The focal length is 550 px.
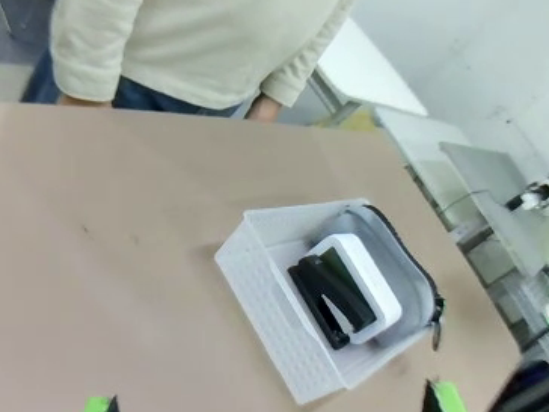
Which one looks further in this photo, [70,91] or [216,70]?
[216,70]

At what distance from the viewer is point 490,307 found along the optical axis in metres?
1.097

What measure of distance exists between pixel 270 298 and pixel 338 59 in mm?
1089

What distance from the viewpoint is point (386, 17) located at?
2.690 metres

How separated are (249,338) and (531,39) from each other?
2989mm

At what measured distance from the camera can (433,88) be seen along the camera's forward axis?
10.775 ft

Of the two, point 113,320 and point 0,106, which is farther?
point 0,106

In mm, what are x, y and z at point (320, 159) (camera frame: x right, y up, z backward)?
(81, 82, -950)

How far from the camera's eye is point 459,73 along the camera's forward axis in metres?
3.167

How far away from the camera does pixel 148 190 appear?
0.609 m

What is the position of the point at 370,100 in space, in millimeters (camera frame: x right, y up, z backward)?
(263, 288, -1465)

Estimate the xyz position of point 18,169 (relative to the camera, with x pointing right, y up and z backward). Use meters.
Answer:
(-0.251, 0.038, -0.498)

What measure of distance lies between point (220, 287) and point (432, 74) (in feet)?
9.959

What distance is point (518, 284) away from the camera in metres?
1.978

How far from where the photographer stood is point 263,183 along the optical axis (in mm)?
778

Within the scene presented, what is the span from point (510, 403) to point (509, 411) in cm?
3.9

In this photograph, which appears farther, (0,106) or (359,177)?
(359,177)

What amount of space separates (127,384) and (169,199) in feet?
0.801

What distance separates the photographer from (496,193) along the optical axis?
7.752 feet

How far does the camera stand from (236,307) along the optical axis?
0.590 metres

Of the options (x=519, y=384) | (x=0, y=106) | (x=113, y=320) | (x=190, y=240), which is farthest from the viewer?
(x=519, y=384)

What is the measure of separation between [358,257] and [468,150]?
1.942m

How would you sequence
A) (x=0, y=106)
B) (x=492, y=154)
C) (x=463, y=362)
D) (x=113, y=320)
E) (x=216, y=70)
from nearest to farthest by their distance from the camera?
1. (x=113, y=320)
2. (x=0, y=106)
3. (x=216, y=70)
4. (x=463, y=362)
5. (x=492, y=154)
